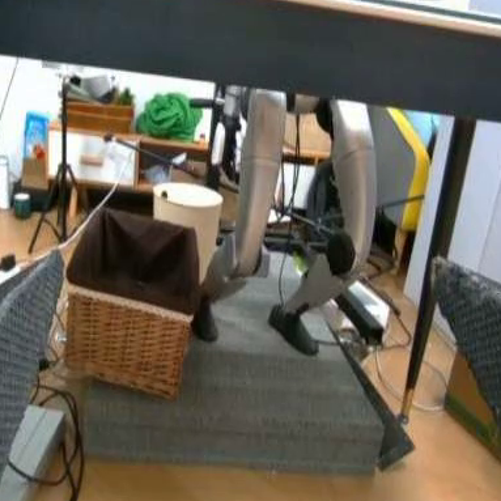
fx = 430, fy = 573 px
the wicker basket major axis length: 287 mm
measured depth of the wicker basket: 1032 mm
